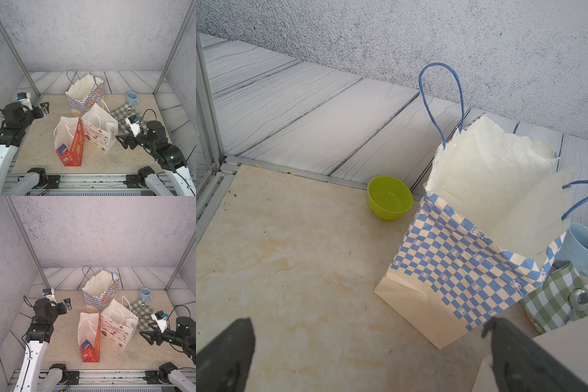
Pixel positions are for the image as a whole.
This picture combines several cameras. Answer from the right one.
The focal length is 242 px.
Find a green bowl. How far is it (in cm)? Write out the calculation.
Pixel: (389, 198)
Endpoints: (372, 178), (402, 214)
Size in pixels = sqrt((402 - 372)^2 + (214 - 178)^2) = 47 px
Real size ≈ 10.7 cm
Distance from the camera = focal length * real size / size in pixels = 242 * 10.7 / 47 = 55.1 cm
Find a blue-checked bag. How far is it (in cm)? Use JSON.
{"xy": [459, 259], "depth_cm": 30.7}
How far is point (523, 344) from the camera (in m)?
0.075
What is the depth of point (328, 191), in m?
0.585
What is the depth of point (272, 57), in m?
0.431
